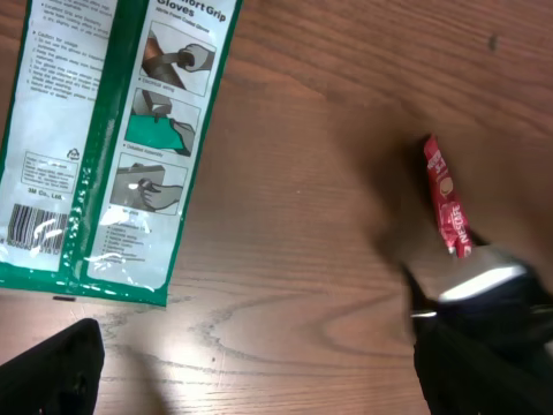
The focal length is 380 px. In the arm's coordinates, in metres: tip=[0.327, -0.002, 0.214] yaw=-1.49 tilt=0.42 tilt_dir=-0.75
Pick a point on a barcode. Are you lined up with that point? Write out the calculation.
Barcode: at (37, 226)
Going straight down, the gripper lands at: (170, 205)
Error right in the picture: about -0.093 m
Error up in the picture: about -0.012 m
Picture right, in the arm's axes = (cos(yaw), sin(yaw)) = (cos(-1.49), sin(-1.49)) = (0.081, -0.997)
Picture up, in the arm's axes = (-sin(yaw), cos(yaw)) = (0.997, 0.081)
Move = error right * picture right + error up * picture up = -0.093 * (0.081, -0.997) + (-0.012) * (0.997, 0.081) = (-0.019, 0.092) m
Goal = tip + move = (0.327, -0.002) + (-0.019, 0.092) = (0.308, 0.090) m
Length of the move = sqrt((-0.019)^2 + 0.092^2) = 0.094 m
Lined up (within 0.02 m)? 0.094 >= 0.02, so no
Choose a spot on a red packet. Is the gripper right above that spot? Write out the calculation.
Red packet: at (449, 211)
Going straight down, the gripper lands at: (170, 205)
Error right in the picture: about 0.269 m
Error up in the picture: about -0.016 m
Picture right, in the arm's axes = (cos(yaw), sin(yaw)) = (cos(-1.49), sin(-1.49)) = (0.081, -0.997)
Picture up, in the arm's axes = (-sin(yaw), cos(yaw)) = (0.997, 0.081)
Move = error right * picture right + error up * picture up = 0.269 * (0.081, -0.997) + (-0.016) * (0.997, 0.081) = (0.006, -0.269) m
Goal = tip + move = (0.327, -0.002) + (0.006, -0.269) = (0.333, -0.271) m
Length of the move = sqrt(0.006^2 + (-0.269)^2) = 0.269 m
Lined up (within 0.02 m)? 0.269 >= 0.02, so no
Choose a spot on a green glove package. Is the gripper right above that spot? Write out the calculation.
Green glove package: at (121, 58)
Going straight down, the gripper lands at: (170, 205)
Error right in the picture: about -0.030 m
Error up in the picture: about 0.107 m
Picture right, in the arm's axes = (cos(yaw), sin(yaw)) = (cos(-1.49), sin(-1.49)) = (0.081, -0.997)
Picture up, in the arm's axes = (-sin(yaw), cos(yaw)) = (0.997, 0.081)
Move = error right * picture right + error up * picture up = -0.030 * (0.081, -0.997) + 0.107 * (0.997, 0.081) = (0.104, 0.039) m
Goal = tip + move = (0.327, -0.002) + (0.104, 0.039) = (0.431, 0.037) m
Length of the move = sqrt(0.104^2 + 0.039^2) = 0.111 m
Lined up (within 0.02 m)? 0.111 >= 0.02, so no
